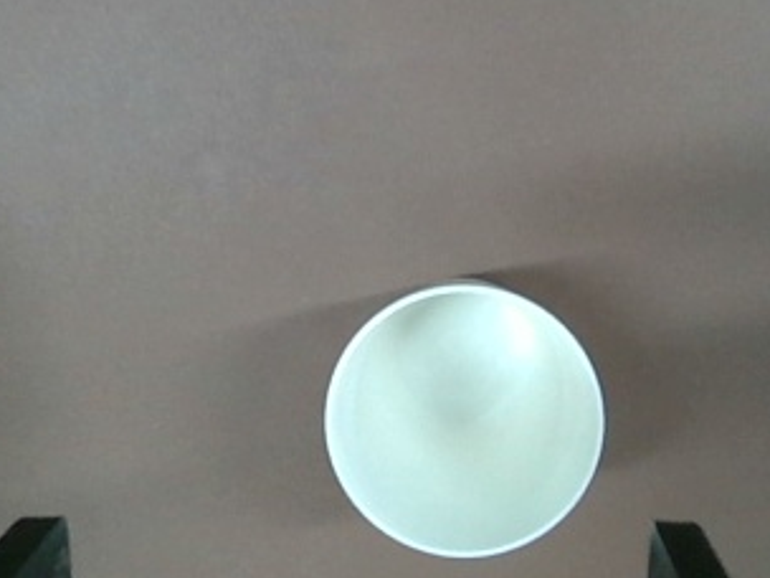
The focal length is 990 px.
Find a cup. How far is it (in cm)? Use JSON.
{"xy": [467, 406], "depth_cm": 34.3}
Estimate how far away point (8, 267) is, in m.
0.35
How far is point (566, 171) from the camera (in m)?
0.35
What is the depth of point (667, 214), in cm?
34.6
